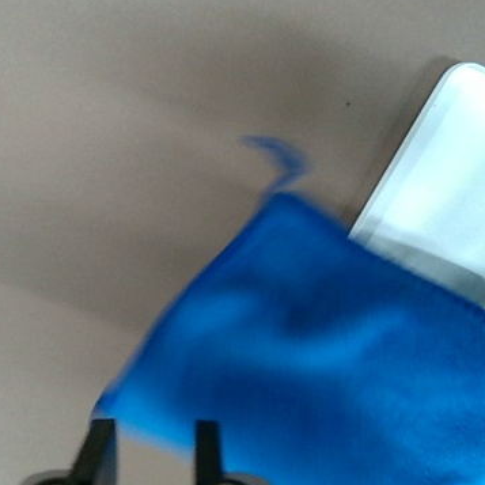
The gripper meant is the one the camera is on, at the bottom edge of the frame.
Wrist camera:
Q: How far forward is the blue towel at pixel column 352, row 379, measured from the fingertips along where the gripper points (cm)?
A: The blue towel at pixel column 352, row 379: 9.8 cm.
